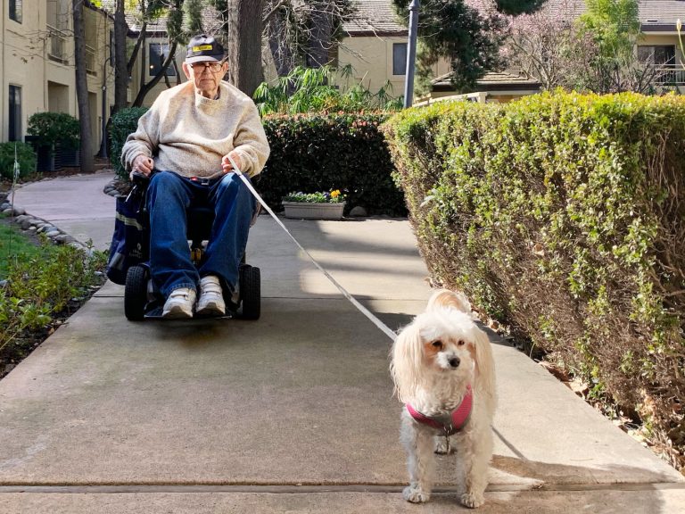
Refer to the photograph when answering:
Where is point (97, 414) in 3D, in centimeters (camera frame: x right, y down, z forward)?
(-108, 70, 361)

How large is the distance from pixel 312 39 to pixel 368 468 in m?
16.3

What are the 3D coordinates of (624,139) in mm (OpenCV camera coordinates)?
(1077, -447, 3121)

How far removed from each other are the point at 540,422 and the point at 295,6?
15661mm

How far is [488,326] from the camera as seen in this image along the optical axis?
18.2 feet

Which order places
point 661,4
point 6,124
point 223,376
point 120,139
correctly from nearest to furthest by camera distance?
point 223,376 < point 120,139 < point 6,124 < point 661,4

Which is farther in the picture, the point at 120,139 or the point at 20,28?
the point at 20,28

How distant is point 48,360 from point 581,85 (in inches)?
1035

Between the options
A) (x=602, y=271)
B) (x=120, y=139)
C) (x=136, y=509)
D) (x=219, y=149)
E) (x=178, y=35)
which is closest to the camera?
(x=136, y=509)

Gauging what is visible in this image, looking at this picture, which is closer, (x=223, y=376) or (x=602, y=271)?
(x=602, y=271)

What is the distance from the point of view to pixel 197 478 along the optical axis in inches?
117

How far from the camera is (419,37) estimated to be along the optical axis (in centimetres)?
2527

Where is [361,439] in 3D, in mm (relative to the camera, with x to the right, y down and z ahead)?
(80, 759, 3406)

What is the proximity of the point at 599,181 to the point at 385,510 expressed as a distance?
61.3 inches

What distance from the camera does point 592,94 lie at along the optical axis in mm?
3668

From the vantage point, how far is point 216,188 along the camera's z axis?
517cm

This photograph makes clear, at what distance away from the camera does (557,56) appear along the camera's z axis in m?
31.1

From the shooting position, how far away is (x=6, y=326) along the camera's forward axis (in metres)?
4.84

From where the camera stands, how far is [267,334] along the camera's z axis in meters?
5.02

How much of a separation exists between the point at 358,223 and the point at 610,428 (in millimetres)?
7843

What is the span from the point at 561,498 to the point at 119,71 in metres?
27.8

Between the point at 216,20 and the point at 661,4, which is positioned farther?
the point at 661,4

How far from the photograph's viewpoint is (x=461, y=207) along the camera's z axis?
5348 millimetres
